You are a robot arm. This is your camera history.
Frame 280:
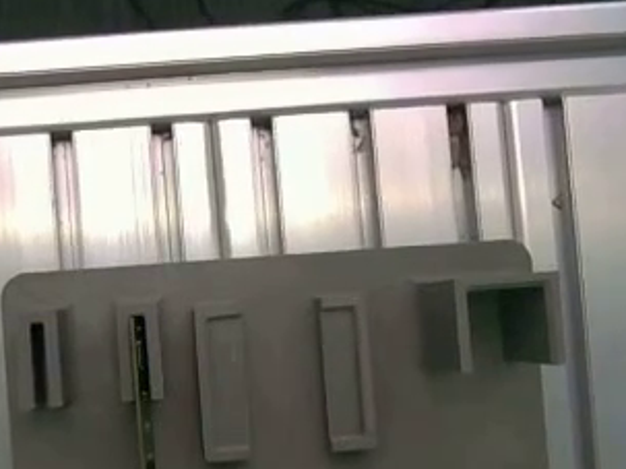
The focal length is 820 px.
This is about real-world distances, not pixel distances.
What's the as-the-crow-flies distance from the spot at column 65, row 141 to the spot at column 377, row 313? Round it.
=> 6 inches
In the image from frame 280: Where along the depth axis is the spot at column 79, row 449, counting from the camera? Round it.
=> 12 inches
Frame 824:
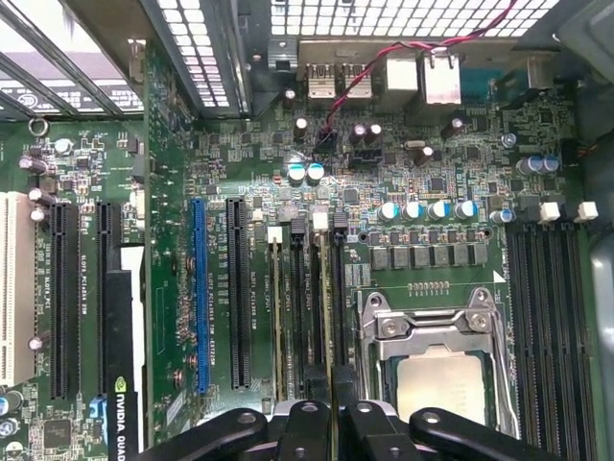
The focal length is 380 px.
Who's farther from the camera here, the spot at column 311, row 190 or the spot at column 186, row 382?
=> The spot at column 311, row 190
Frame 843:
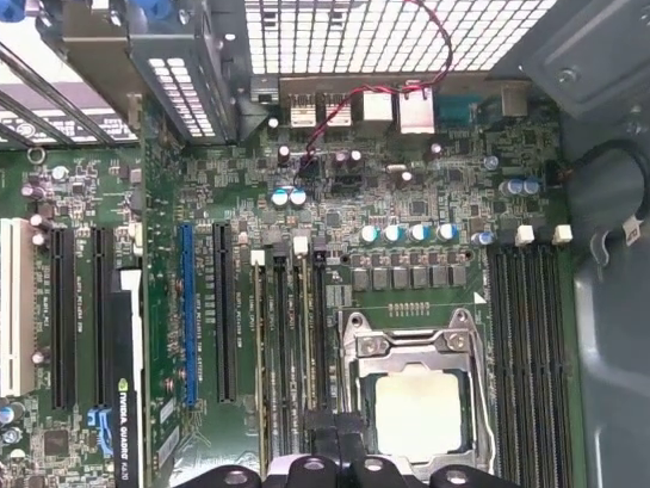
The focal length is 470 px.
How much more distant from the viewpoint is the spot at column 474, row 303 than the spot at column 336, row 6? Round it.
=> 4 inches
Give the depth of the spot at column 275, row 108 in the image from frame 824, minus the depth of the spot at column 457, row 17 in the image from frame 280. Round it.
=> -6 inches
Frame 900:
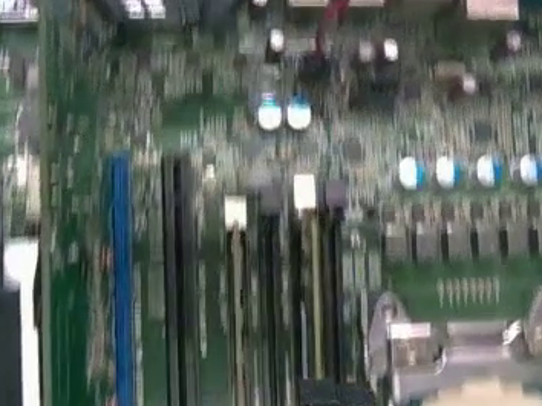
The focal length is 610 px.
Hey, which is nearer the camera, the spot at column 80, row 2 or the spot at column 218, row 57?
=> The spot at column 80, row 2
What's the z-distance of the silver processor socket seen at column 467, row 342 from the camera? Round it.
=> 8 inches
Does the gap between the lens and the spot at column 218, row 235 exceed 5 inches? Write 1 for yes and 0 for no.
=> 1
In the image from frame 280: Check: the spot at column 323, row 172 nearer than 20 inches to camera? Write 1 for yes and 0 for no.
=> 1
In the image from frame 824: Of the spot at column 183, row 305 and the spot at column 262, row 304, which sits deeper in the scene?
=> The spot at column 262, row 304
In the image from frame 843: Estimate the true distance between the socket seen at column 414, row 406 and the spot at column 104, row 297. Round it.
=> 7 inches
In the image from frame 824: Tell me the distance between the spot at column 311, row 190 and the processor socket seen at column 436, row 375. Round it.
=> 4 inches
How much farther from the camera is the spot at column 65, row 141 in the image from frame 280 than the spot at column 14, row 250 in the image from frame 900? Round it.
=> 7 inches
